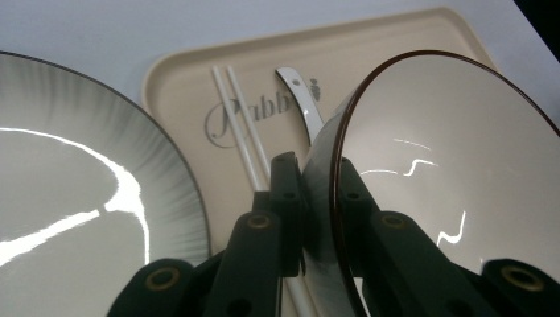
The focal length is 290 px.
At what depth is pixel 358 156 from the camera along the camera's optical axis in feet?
0.536

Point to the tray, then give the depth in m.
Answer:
(369, 60), 0.267 m

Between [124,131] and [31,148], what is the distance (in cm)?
4.4

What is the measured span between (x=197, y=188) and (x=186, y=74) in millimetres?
87

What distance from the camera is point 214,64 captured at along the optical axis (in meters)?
0.199

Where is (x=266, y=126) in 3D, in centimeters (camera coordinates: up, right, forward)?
(2.3, -1.0, 20.0)

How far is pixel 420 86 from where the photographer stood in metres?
0.137

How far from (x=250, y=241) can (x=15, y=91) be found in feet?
0.471

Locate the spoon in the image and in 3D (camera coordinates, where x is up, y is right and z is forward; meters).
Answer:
[299,93], at (0.047, 0.013, 0.205)

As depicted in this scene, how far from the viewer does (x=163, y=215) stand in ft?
0.475

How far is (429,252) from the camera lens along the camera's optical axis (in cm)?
5.9

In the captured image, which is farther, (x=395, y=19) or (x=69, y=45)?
(x=395, y=19)

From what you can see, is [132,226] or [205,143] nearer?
[132,226]

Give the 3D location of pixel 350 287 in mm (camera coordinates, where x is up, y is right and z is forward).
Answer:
(-30, 17, 67)

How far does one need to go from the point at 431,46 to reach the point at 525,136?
21.3 cm

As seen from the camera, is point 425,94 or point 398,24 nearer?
point 425,94

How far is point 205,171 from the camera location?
0.173 metres

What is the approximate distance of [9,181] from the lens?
5.36 inches

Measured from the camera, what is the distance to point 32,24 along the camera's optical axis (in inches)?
6.48
